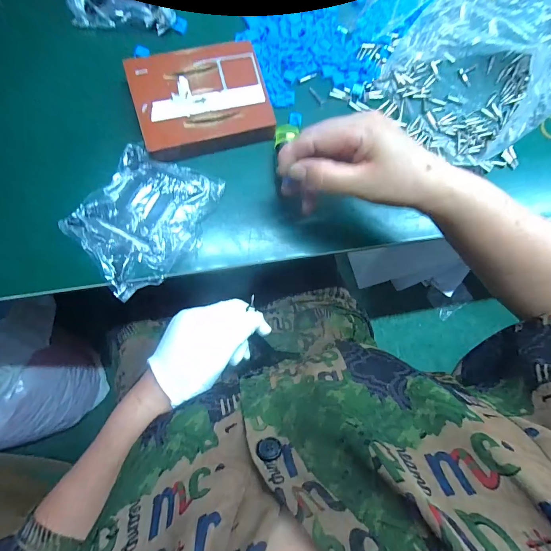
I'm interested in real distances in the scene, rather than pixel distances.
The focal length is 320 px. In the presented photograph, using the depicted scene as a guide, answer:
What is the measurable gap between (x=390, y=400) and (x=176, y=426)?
0.16 metres

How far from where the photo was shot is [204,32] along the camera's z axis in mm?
371

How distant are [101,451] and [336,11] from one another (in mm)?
549

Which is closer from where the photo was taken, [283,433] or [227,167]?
[283,433]

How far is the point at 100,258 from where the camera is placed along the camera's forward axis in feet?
1.07

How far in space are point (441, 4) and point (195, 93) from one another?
331 millimetres

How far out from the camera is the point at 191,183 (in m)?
0.35

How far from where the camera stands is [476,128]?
39.5cm

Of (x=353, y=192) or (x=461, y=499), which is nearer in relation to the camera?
(x=461, y=499)

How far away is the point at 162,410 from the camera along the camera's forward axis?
28.6 centimetres

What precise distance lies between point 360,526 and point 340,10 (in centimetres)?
51.0

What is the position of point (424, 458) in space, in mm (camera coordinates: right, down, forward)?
(88, 108, 187)

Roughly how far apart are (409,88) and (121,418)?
1.582 ft

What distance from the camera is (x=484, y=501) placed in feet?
0.53

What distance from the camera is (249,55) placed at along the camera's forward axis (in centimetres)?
34.4

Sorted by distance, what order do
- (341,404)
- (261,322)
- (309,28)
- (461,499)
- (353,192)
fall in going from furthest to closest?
(309,28) > (261,322) > (353,192) > (341,404) > (461,499)

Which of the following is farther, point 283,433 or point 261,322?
point 261,322

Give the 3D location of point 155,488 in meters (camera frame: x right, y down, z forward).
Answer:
(-0.081, 0.144, 0.214)

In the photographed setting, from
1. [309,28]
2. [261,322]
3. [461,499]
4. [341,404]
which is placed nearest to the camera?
[461,499]

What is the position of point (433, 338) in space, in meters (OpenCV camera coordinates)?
(0.587, 0.236, 1.179)

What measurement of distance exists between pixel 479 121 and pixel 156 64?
38.7 centimetres

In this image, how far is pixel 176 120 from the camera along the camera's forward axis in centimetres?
32.7

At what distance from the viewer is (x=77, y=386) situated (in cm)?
91.0
